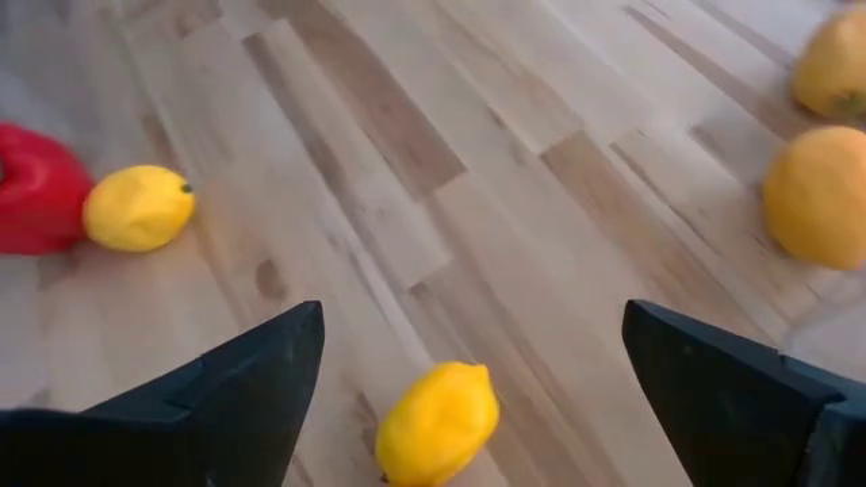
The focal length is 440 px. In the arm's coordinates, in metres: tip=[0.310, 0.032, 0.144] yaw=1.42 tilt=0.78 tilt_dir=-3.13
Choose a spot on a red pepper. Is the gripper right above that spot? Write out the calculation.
Red pepper: pixel (46, 184)
Going straight down, the gripper lands at: (503, 384)
Gap right in the image ≈ -0.275 m
Gap up in the image ≈ 0.116 m
Image right, in the arm's axes = (cos(yaw), sin(yaw)) = (cos(1.42), sin(1.42)) = (0.150, 0.989)
Image up, in the arm's axes = (-sin(yaw), cos(yaw)) = (-0.989, 0.150)
Move = gap right · image right + gap up · image up = -0.275 · (0.150, 0.989) + 0.116 · (-0.989, 0.150) = (-0.156, -0.255) m
New position = tip + move = (0.310, 0.032) + (-0.156, -0.255) = (0.154, -0.223) m
Distance to move = √((-0.156)² + (-0.255)²) = 0.299 m
Lined up (within 0.02 m)? 0.299 ≥ 0.02, so no
